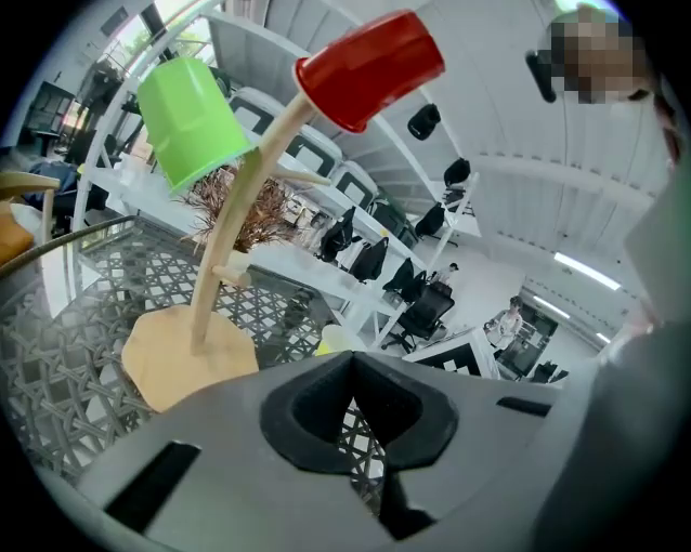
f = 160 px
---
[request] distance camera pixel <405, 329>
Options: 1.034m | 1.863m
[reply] 1.863m
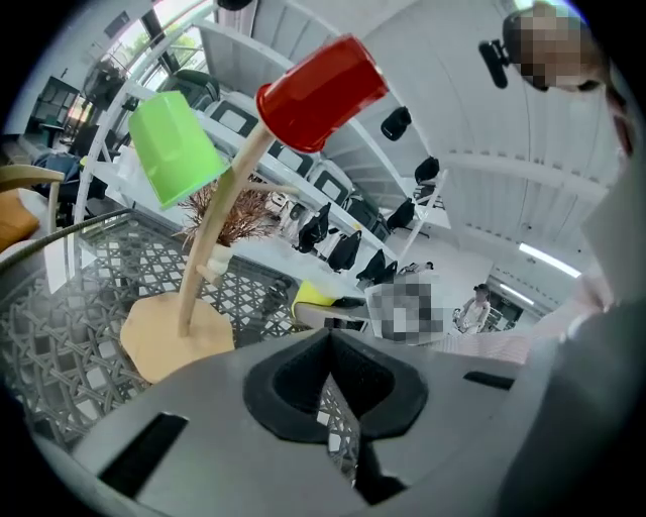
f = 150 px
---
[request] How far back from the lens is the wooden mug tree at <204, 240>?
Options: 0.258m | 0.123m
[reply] 0.123m
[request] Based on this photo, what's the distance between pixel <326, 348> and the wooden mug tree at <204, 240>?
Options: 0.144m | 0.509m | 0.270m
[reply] 0.144m
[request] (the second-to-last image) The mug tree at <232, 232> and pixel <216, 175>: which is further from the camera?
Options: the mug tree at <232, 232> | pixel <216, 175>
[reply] pixel <216, 175>
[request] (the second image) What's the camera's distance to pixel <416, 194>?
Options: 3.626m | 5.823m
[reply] 3.626m
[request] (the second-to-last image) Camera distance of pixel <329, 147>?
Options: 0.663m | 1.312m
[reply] 0.663m
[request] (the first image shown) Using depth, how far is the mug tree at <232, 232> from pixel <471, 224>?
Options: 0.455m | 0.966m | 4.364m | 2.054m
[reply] 4.364m
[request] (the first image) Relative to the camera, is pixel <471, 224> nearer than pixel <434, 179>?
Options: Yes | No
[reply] No
